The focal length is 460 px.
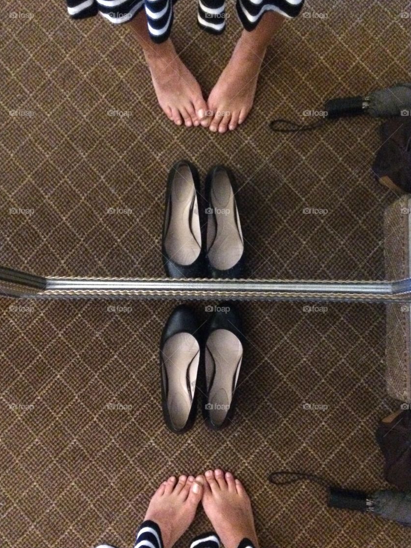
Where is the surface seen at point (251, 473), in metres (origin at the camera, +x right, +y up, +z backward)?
(0.11, -0.48, -1.09)

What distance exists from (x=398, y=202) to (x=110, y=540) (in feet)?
3.37

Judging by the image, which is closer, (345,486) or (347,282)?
(347,282)

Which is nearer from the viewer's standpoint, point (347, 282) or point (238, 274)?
point (347, 282)

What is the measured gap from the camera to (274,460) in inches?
42.9

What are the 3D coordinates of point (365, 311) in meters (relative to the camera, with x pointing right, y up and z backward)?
(0.39, -0.09, -1.12)

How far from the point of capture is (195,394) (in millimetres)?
1056

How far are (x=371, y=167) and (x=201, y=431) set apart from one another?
0.76m

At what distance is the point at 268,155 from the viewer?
114cm

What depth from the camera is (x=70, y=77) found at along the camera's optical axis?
1175 mm

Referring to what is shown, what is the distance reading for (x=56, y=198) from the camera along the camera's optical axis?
1148mm

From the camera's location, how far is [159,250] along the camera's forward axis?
1133 mm

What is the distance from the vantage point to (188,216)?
1.09 metres

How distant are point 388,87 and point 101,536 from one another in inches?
50.7

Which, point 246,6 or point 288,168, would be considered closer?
point 246,6

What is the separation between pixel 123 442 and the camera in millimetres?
1097

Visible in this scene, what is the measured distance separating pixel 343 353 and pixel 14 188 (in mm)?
904

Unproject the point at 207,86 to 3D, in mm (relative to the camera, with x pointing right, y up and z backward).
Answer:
(6, 473, -1173)

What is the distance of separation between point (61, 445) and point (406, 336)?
835 mm

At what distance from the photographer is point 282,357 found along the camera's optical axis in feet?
3.64

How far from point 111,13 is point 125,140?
470 mm
